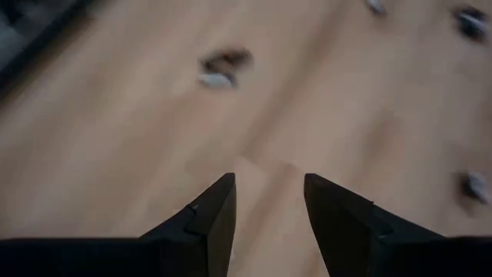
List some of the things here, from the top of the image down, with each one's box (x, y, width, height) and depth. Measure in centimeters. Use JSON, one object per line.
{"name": "small black and white object", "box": [453, 6, 35, 35], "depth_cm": 38.1}
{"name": "small black and white object", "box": [198, 47, 54, 41], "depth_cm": 30.7}
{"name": "small white object", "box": [198, 73, 36, 15], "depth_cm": 30.5}
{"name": "small black and white object", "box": [460, 172, 30, 33], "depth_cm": 33.1}
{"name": "small white object", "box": [469, 172, 21, 32], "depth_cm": 33.3}

